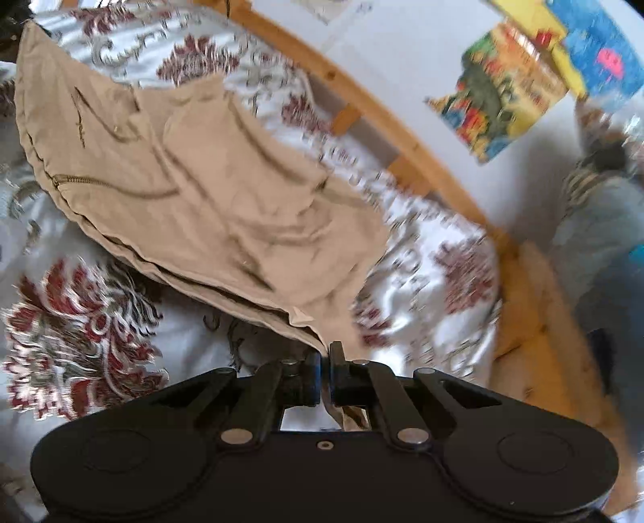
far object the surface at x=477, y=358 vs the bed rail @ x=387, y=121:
The bed rail @ x=387, y=121.
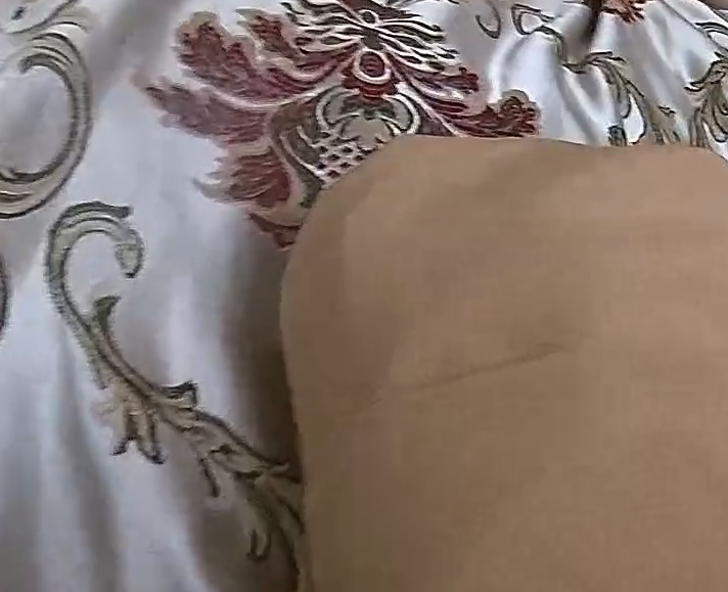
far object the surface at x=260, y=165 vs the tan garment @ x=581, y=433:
The surface at x=260, y=165.
